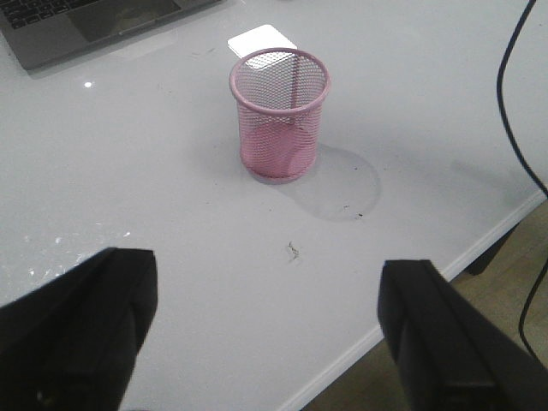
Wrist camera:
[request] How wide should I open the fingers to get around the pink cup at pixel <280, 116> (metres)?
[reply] approximately 0.072 metres
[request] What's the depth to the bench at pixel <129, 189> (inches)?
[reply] approximately 16.4 inches
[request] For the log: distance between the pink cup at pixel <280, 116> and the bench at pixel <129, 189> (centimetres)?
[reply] approximately 17.6 centimetres
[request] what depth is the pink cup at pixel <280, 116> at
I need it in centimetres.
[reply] approximately 34.2 centimetres
